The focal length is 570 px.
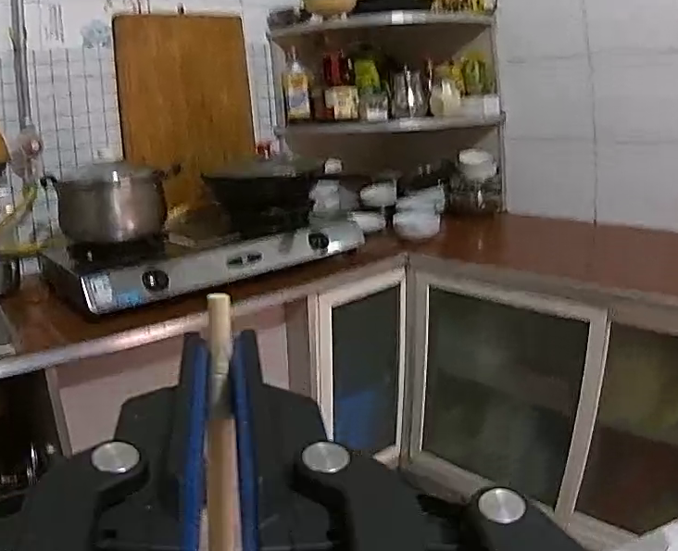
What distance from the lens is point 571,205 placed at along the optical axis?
5.541 ft

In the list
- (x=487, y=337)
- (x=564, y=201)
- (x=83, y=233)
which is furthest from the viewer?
(x=564, y=201)

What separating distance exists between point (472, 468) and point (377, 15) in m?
1.329

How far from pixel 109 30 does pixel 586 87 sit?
4.623 ft

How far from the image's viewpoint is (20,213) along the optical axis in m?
1.282

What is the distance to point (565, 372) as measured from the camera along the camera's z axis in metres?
1.212

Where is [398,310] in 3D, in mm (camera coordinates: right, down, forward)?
(157, 93, 1488)

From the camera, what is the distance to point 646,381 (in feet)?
3.561

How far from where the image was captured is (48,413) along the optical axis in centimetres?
92.8

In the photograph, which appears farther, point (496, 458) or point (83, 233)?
point (496, 458)

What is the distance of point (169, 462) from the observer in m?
0.080

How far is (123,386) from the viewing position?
1034 mm

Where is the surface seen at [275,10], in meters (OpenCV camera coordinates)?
(-0.187, -0.875, 1.745)

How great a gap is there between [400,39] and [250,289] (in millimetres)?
1089

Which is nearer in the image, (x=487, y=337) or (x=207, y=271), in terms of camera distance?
(x=207, y=271)

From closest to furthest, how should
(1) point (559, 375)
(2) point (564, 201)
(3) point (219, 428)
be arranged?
(3) point (219, 428)
(1) point (559, 375)
(2) point (564, 201)

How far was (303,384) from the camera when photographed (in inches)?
52.83

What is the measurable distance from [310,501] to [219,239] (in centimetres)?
123.2

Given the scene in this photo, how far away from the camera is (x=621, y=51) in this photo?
56.27 inches

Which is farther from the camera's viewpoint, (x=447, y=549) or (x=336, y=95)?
(x=336, y=95)

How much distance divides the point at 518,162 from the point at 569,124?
230mm

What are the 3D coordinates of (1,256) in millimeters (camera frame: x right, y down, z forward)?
(-806, -30, 1206)

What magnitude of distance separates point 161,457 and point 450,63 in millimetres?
1931
